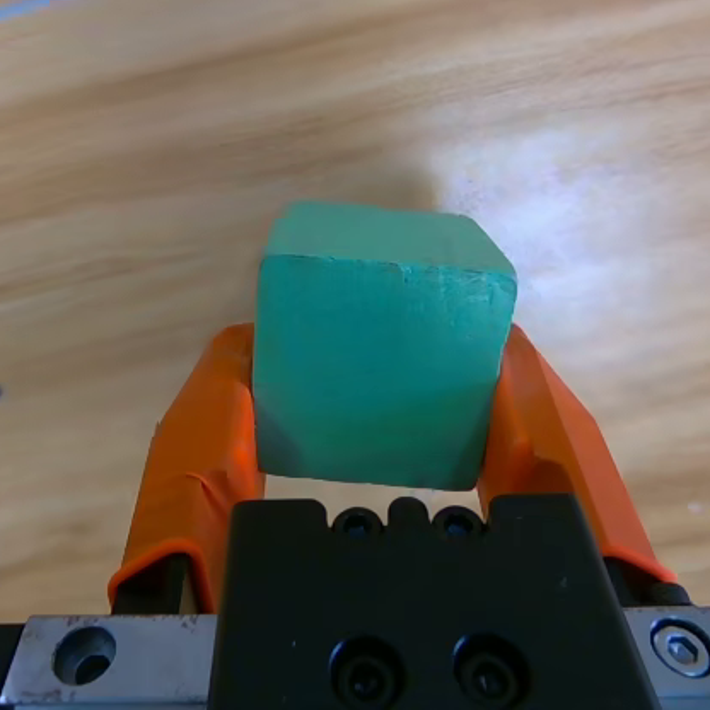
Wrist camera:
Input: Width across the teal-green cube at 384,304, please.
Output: roughly 4.0 cm
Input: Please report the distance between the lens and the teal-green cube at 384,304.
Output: roughly 10.6 cm
